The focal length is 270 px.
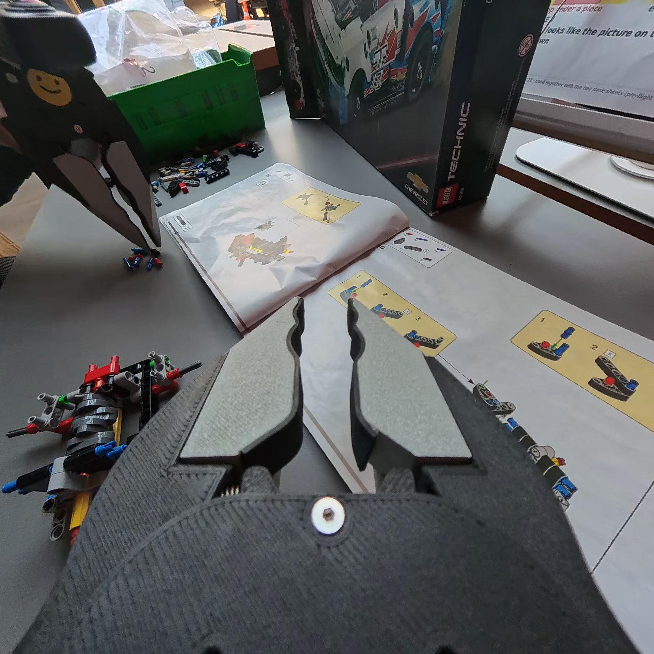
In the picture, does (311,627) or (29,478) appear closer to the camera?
(311,627)

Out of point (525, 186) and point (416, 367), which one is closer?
point (416, 367)

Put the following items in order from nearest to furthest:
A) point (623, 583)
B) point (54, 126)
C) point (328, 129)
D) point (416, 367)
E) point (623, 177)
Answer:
point (416, 367), point (623, 583), point (54, 126), point (623, 177), point (328, 129)

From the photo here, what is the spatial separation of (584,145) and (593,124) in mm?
17

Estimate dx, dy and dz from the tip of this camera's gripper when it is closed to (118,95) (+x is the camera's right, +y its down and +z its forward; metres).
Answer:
(-0.319, -0.339, 0.266)

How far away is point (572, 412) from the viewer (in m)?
0.151

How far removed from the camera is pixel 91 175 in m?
0.258

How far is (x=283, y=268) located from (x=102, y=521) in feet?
0.720

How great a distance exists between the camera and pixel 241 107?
0.494 m

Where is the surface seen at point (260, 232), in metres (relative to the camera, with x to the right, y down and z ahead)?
(-0.074, -0.104, 0.303)

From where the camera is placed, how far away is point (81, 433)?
162 millimetres

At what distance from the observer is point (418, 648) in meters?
0.037

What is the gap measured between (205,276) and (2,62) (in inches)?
8.04

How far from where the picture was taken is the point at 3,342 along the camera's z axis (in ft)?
0.885

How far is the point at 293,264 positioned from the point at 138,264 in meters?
0.194

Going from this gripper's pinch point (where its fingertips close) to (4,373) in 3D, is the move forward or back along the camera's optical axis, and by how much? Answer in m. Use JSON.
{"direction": "forward", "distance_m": 0.091}

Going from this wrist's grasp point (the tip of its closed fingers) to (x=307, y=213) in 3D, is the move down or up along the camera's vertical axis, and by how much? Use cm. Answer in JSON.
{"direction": "up", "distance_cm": 11.6}

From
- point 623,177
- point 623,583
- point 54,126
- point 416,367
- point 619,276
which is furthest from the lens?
point 623,177

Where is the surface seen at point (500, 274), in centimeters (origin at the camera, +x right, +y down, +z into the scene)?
(13.8, -4.2, 21.8)

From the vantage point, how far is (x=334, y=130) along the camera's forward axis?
1.513ft

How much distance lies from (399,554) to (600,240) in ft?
0.990

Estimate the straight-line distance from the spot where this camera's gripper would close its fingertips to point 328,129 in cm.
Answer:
46.2

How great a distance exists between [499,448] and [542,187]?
33.2 centimetres

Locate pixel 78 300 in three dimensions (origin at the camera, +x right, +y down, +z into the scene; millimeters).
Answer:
(-265, -28, 292)

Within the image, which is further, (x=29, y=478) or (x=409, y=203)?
(x=409, y=203)

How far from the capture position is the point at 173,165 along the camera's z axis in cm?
48.6

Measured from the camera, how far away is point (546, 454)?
0.142 meters
